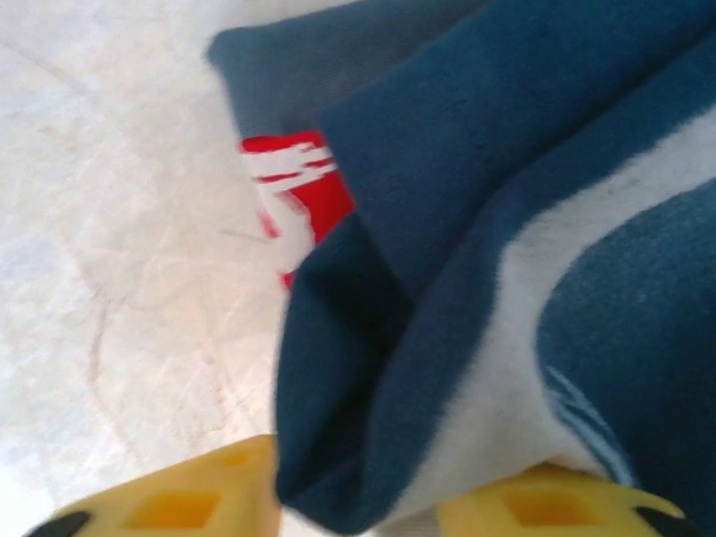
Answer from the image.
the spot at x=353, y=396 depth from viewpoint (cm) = 8.5
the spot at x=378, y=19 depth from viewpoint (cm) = 10.7
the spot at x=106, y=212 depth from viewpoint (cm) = 12.0
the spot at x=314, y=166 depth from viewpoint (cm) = 9.8
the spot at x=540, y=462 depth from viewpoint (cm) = 6.9
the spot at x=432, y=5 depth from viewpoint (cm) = 10.8
